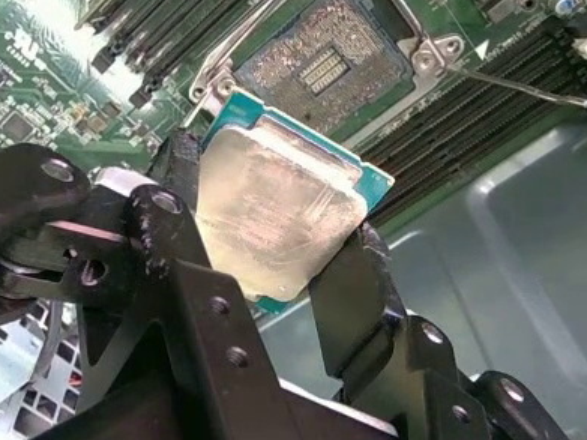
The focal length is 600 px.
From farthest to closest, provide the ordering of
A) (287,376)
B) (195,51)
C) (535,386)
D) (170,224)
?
1. (287,376)
2. (195,51)
3. (535,386)
4. (170,224)

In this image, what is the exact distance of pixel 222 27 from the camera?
247mm

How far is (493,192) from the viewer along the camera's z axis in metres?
0.289

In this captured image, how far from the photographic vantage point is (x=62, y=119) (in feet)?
0.866

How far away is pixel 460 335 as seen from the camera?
0.791 ft

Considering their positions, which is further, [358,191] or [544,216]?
[544,216]

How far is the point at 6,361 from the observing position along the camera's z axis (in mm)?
233

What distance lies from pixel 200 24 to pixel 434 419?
7.81 inches

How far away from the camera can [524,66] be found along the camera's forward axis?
0.867 ft

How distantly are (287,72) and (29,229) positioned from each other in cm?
18.3

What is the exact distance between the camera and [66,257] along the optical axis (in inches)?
3.94

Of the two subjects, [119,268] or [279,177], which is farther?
[279,177]

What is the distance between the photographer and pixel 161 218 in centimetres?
10.6

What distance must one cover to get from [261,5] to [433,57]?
0.242 feet

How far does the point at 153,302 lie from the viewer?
88mm

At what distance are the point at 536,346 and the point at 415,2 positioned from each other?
14.1 centimetres

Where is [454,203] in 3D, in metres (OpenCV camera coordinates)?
(0.077, -0.008, 0.297)

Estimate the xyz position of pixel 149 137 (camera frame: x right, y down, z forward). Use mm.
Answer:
(-67, -38, 272)

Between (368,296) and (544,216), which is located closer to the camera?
(368,296)

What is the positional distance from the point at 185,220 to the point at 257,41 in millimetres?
159

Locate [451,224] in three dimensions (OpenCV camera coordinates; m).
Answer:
(0.073, 0.002, 0.290)

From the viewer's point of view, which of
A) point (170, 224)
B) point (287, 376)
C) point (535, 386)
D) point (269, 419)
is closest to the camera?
point (269, 419)
